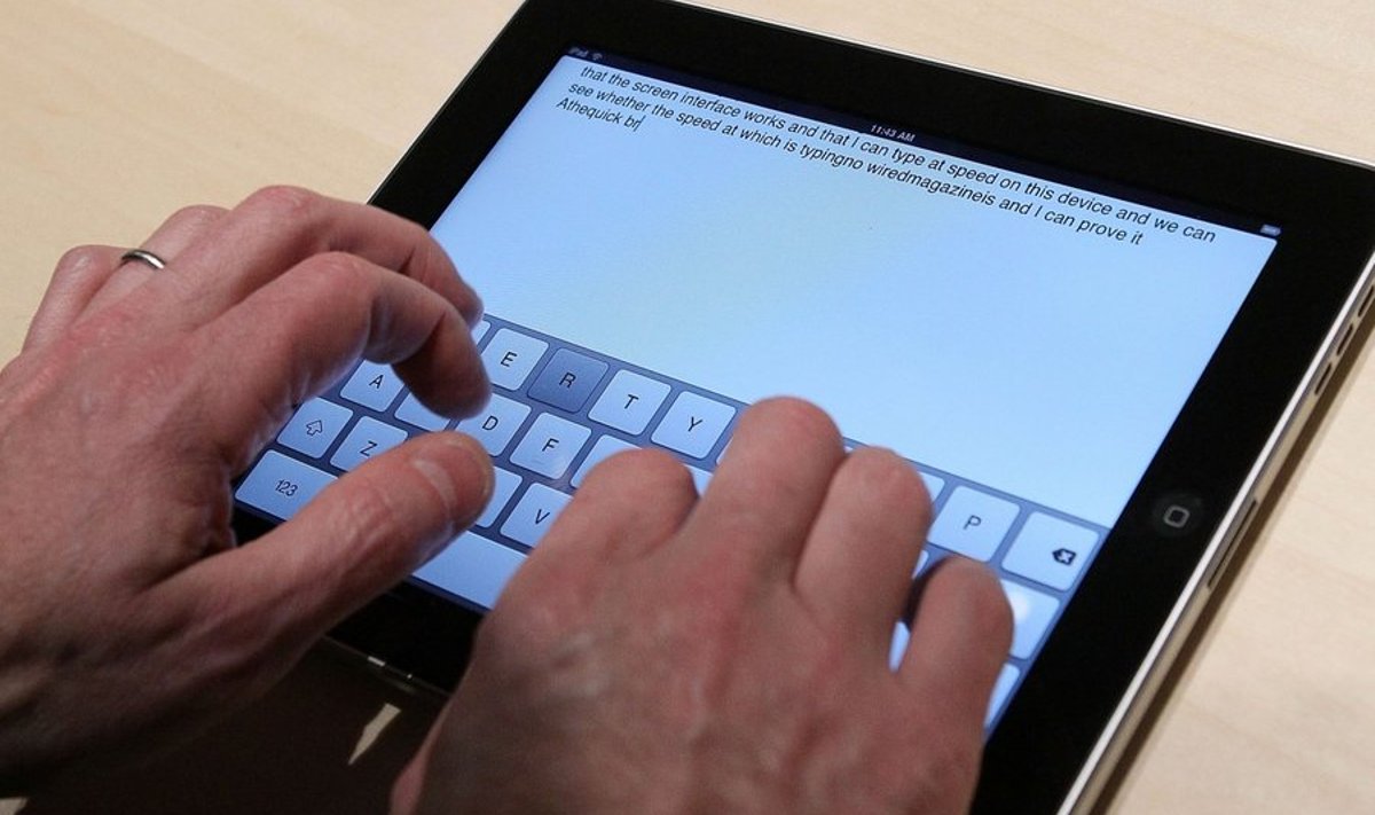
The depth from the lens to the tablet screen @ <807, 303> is 507 mm.
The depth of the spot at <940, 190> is 512 mm.
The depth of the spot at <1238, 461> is 454 mm.
